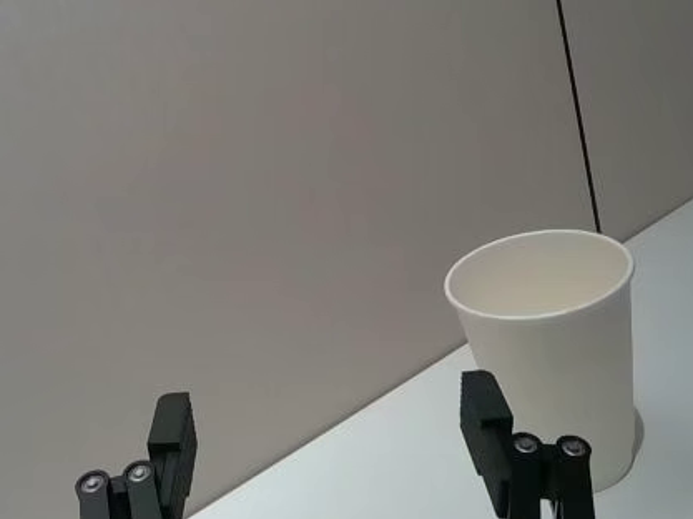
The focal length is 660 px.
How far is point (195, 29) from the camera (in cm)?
34.8
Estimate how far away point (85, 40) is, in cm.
32.4
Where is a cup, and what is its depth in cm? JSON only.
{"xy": [547, 348], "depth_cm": 28.0}
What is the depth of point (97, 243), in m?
0.339
